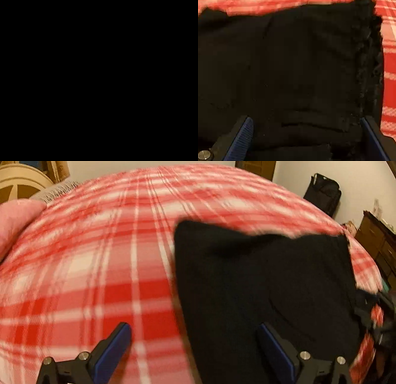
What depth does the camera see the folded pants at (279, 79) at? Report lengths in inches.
5.7 inches
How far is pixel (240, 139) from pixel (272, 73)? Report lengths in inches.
2.7 inches
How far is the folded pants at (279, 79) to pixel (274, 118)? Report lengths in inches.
1.3 inches
